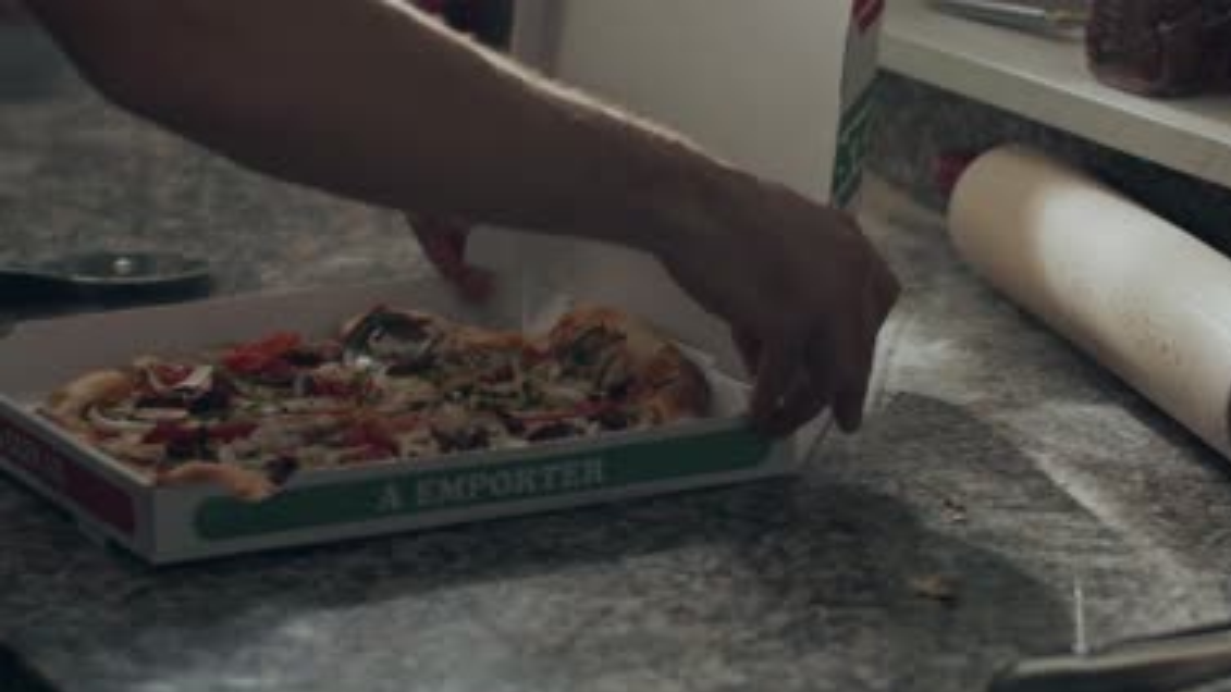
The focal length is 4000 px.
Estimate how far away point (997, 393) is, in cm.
194.5
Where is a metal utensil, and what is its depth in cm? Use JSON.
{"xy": [1183, 660], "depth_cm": 148.1}
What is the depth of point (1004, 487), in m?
1.793
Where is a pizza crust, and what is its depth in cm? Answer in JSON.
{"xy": [380, 399], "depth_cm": 180.3}
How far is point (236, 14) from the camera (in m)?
1.638
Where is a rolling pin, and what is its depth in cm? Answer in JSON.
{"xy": [1186, 331], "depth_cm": 183.0}
